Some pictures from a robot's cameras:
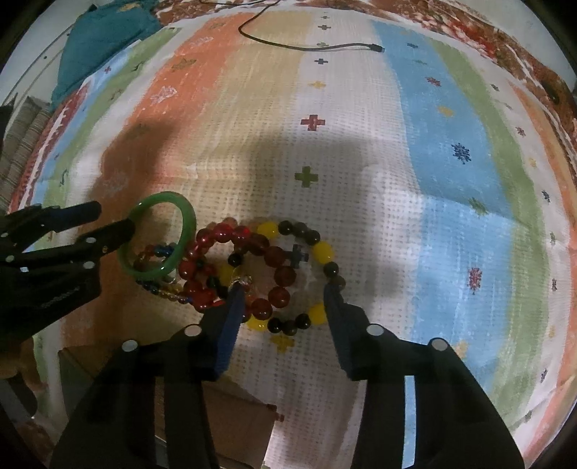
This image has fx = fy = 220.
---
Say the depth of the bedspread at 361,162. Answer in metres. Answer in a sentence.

Relative to the camera, the bedspread at 361,162 sits at a depth of 0.150m.

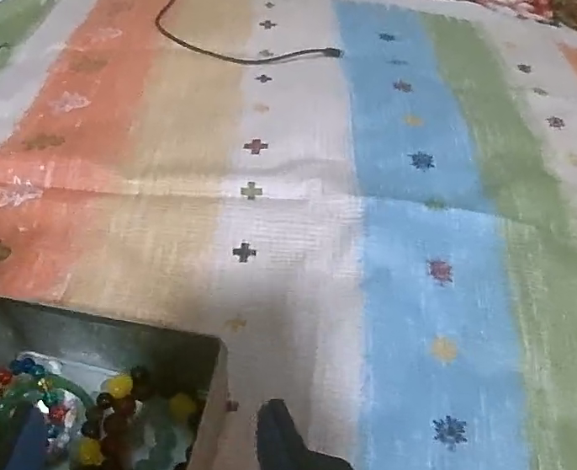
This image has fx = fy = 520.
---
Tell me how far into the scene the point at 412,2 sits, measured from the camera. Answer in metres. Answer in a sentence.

Looking through the camera, the point at 412,2 is about 0.669m away.

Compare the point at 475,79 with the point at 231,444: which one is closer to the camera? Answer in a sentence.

The nearer to the camera, of the point at 475,79 and the point at 231,444, is the point at 231,444.

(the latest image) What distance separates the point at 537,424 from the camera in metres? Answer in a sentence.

The distance between the lens and the point at 537,424 is 0.288m.

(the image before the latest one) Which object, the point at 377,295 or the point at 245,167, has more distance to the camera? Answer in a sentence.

Given the point at 377,295 and the point at 245,167, the farther one from the lens is the point at 245,167.

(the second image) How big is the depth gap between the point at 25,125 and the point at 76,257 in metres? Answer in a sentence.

The point at 25,125 sits deeper in the scene than the point at 76,257, by 0.092m.

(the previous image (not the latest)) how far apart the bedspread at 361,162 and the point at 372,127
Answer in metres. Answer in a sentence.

From the bedspread at 361,162 to the point at 372,127 it is 0.043m.

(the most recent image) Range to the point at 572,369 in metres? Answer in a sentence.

The distance between the lens and the point at 572,369 is 0.316m.

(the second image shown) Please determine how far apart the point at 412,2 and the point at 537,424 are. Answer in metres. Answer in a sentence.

In the real scene, the point at 412,2 and the point at 537,424 are separated by 0.579m, point to point.

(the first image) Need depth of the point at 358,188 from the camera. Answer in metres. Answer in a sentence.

The depth of the point at 358,188 is 0.144m.

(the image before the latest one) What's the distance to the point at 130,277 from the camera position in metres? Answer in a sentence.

From the lens, the point at 130,277 is about 0.145m away.

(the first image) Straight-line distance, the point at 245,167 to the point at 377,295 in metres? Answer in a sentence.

The estimated distance from the point at 377,295 to the point at 245,167 is 0.128m.

